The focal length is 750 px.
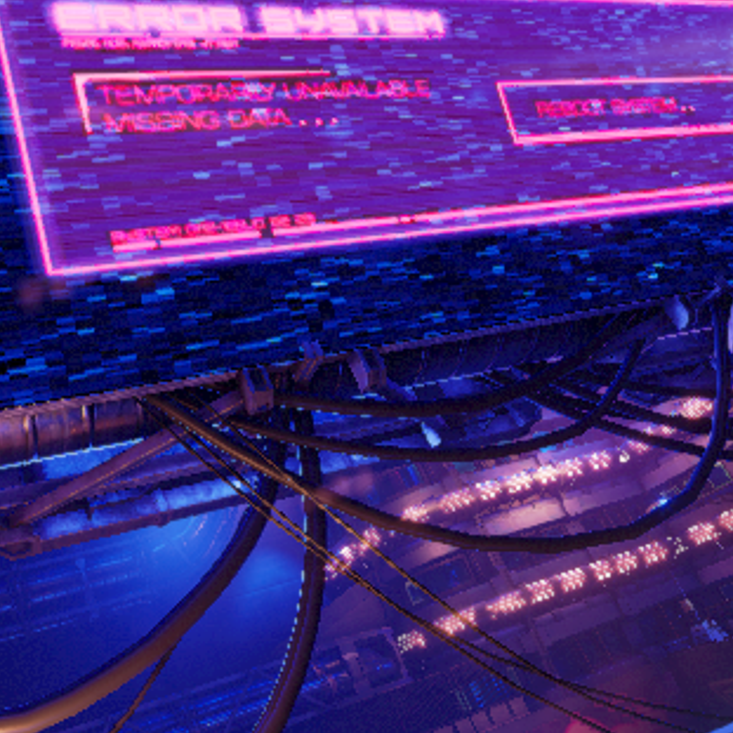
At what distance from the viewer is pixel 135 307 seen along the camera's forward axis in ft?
18.5

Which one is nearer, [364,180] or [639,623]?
[364,180]

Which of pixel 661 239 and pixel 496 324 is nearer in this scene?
pixel 496 324

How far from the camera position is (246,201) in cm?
636

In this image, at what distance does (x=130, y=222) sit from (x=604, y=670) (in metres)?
32.4

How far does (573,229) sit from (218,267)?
387 cm

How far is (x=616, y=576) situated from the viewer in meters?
35.2

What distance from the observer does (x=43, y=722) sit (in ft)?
15.5

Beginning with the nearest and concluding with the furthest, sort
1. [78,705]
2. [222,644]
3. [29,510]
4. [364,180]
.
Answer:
[78,705] < [29,510] < [364,180] < [222,644]

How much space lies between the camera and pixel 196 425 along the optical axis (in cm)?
581

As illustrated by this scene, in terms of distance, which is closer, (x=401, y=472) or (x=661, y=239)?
(x=661, y=239)

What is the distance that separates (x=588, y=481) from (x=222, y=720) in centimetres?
2188

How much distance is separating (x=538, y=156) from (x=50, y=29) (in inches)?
191

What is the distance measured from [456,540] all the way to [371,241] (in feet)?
8.79

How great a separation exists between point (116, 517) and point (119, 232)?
3286 millimetres

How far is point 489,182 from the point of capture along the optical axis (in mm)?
7765

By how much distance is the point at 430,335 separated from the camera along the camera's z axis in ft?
22.8

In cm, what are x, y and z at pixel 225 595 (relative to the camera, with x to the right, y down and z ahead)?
(-725, 1157, 3686)

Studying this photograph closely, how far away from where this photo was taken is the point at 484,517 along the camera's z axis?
35.0m

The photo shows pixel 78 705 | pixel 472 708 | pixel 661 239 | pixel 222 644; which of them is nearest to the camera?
pixel 78 705

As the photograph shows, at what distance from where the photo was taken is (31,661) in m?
42.6

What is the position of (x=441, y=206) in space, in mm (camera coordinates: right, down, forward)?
(629, -1479, 7399)

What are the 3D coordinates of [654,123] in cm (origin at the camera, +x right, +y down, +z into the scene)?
(301, -263, 918)
